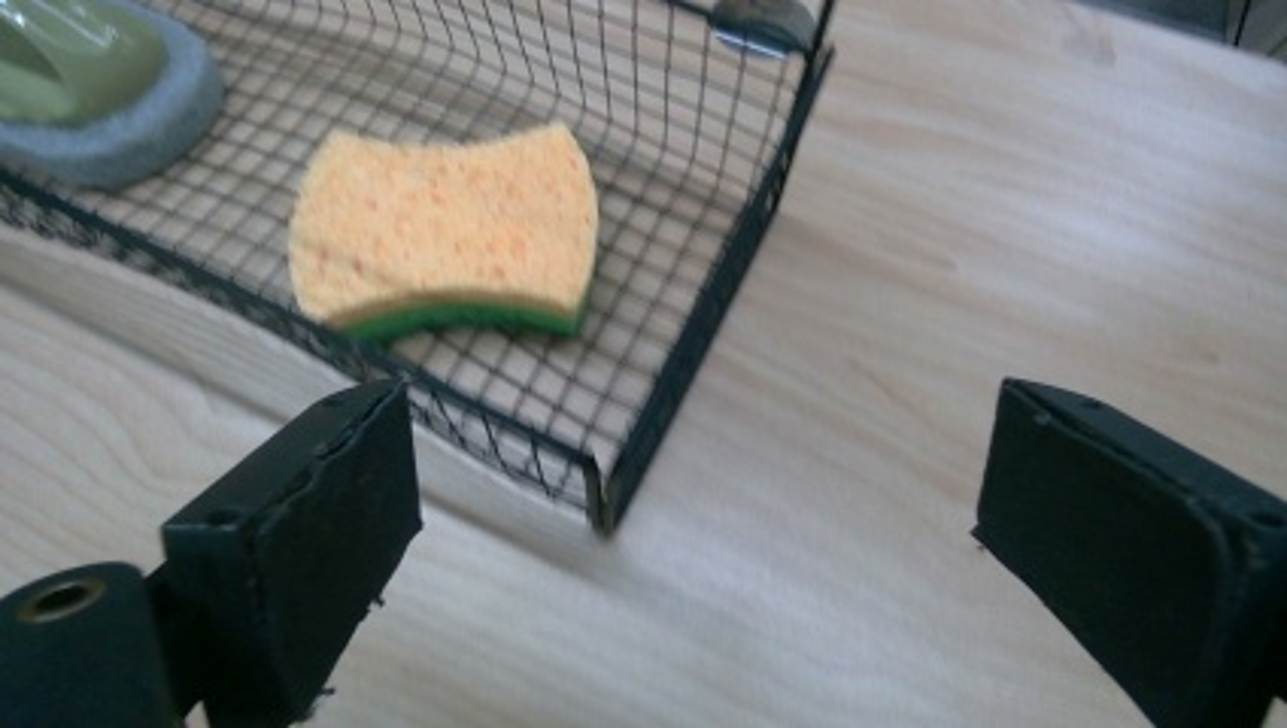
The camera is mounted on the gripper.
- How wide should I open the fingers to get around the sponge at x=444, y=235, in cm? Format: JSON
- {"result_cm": 6.3}
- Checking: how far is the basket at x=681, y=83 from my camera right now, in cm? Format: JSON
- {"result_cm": 28.7}
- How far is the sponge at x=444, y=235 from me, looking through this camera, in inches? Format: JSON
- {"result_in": 8.5}
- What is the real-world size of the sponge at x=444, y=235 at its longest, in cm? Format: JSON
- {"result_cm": 10.1}
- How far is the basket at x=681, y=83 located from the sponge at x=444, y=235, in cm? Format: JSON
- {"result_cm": 13.4}
